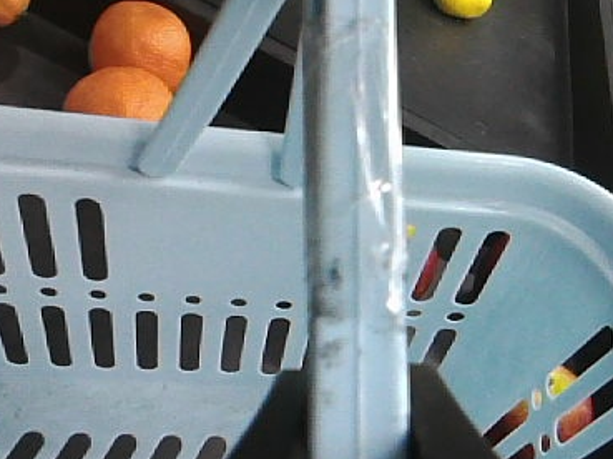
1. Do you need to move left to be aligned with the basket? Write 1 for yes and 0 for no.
1
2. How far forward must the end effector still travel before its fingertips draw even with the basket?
Estimated 17.0 cm.
